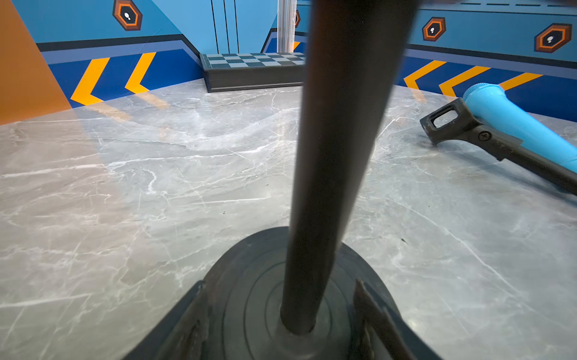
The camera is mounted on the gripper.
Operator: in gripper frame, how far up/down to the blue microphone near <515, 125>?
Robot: up by 2.4 cm
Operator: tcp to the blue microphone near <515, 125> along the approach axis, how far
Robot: approx. 20.6 cm
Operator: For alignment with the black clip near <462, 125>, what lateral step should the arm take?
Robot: right by 21.1 cm
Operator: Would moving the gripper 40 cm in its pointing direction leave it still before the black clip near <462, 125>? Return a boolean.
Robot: false
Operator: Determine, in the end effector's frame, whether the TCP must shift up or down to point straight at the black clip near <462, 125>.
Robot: up
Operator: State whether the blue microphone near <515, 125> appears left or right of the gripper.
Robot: right
